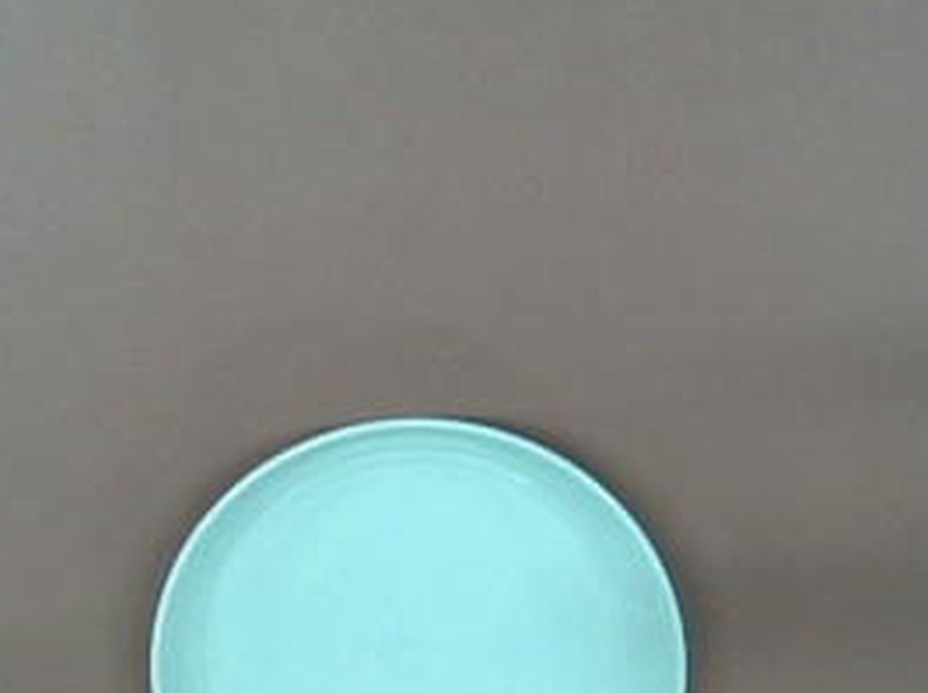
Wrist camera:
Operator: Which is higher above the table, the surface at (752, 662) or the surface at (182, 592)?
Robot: the surface at (182, 592)
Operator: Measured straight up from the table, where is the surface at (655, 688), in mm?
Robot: ~18mm
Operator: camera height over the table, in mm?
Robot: ~493mm
